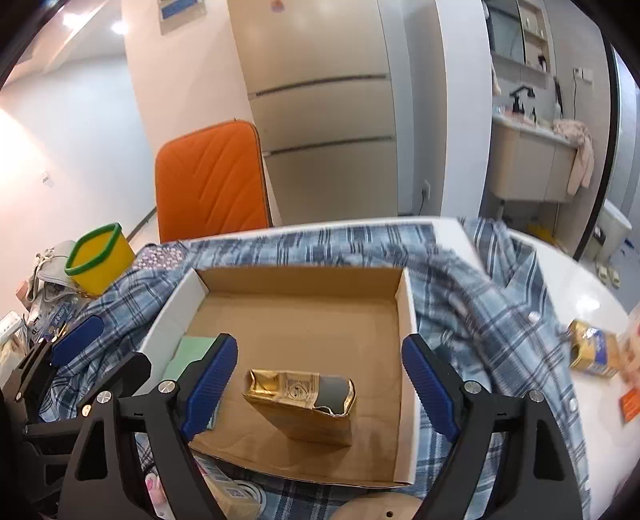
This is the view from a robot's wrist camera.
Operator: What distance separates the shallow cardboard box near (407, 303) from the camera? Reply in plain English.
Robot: Judging by eye, the shallow cardboard box near (407, 303) is 193 millimeters from the camera.
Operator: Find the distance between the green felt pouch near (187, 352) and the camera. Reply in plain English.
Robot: The green felt pouch near (187, 352) is at a depth of 221 millimeters.
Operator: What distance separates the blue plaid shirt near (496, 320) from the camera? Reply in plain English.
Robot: The camera's distance to the blue plaid shirt near (496, 320) comes out to 168 millimeters.
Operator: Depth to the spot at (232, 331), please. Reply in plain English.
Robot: Measured from the camera, the spot at (232, 331) is 243 millimeters away.
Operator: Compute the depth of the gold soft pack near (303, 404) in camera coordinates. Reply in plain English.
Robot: The gold soft pack near (303, 404) has a depth from the camera of 101 millimeters.
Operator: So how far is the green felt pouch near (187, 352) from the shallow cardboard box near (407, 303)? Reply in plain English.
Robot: The segment joining the green felt pouch near (187, 352) and the shallow cardboard box near (407, 303) has a length of 221 millimeters.
